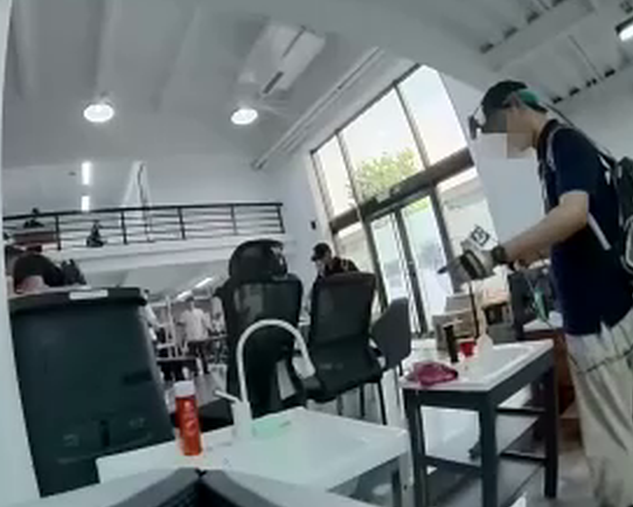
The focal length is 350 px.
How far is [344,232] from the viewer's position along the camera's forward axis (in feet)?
22.498

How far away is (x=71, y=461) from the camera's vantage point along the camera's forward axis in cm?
75.4

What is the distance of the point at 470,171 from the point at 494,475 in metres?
4.544

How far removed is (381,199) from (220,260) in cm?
305.8

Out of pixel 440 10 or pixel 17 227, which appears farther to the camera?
pixel 17 227

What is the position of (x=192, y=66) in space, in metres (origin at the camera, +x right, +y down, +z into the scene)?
(-1.830, -3.093, 5.224)

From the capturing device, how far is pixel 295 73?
5.814m

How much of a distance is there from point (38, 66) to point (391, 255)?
647.9 centimetres

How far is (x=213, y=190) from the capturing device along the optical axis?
6.705 metres

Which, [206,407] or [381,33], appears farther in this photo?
[381,33]

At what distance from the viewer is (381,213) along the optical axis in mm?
6233

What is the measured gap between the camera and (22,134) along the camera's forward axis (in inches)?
176.84

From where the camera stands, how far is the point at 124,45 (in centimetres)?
439.0

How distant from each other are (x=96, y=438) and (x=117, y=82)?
593.7cm

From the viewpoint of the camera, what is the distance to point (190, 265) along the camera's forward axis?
613.6 cm

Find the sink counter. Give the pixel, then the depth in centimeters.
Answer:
(297, 449), 81.7 centimeters

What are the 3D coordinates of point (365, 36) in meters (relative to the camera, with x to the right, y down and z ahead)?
(0.341, -1.281, 2.035)

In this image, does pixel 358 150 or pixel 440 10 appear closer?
pixel 440 10
